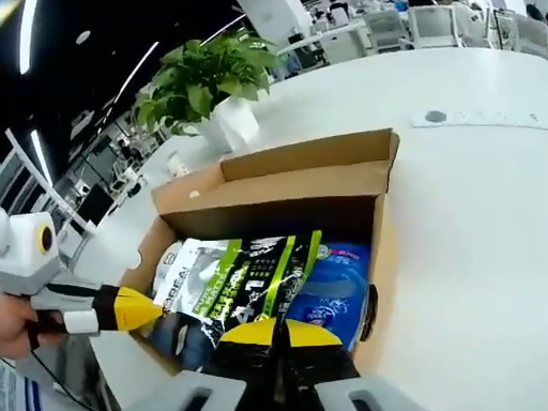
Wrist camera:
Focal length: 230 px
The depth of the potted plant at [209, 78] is 0.430 meters.
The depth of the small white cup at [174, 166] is 0.573 meters.
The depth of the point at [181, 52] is 0.342 meters.
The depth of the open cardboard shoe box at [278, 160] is 0.339 meters.
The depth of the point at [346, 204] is 0.154 meters.
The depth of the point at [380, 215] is 0.121 meters.
